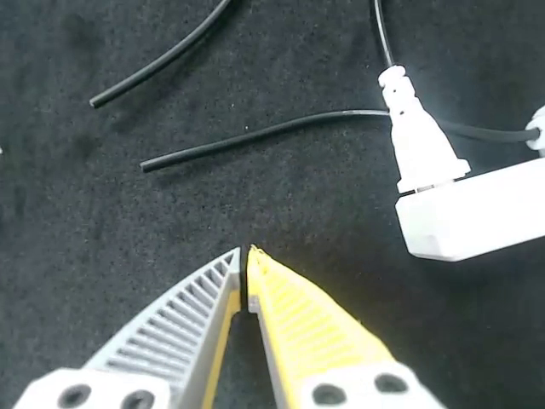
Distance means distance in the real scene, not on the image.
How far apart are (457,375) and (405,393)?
76 millimetres

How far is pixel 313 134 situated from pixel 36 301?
0.373 ft

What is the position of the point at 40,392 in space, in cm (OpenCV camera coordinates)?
(-4.0, 3.5, 7.0)

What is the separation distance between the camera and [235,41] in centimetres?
14.2

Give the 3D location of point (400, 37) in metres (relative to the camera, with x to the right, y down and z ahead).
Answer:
(0.050, -0.059, 0.142)

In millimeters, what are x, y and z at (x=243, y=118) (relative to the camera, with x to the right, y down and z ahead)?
(-7, -30, 140)

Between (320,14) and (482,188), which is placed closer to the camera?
(482,188)

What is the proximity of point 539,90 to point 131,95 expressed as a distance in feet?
0.484

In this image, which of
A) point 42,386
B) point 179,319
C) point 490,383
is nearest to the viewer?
point 42,386

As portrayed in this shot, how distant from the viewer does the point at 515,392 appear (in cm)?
13.1

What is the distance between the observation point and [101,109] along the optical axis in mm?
140

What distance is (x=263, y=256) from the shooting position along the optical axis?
122 millimetres

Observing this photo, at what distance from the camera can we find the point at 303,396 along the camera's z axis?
7.0cm

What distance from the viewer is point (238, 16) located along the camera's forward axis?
0.143 meters

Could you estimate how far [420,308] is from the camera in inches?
5.26

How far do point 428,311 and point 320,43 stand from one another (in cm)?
10.2

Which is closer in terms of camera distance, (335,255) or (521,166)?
(521,166)

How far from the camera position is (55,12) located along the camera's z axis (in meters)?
0.144

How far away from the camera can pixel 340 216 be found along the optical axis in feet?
0.448

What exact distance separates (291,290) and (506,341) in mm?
84

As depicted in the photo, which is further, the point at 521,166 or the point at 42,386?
the point at 521,166

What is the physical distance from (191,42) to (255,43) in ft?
0.075

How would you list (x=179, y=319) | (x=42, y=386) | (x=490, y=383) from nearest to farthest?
(x=42, y=386) < (x=179, y=319) < (x=490, y=383)
